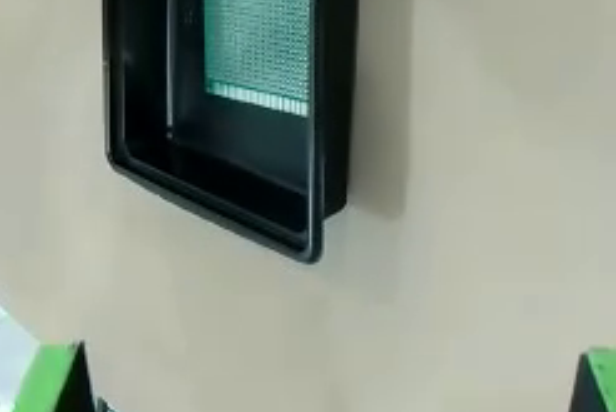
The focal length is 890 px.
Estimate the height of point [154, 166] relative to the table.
It's 2.8 centimeters up.
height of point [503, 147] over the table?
It's 0.0 centimeters up.
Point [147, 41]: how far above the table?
Its height is 1.5 centimeters.
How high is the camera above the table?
It's 23.1 centimeters up.
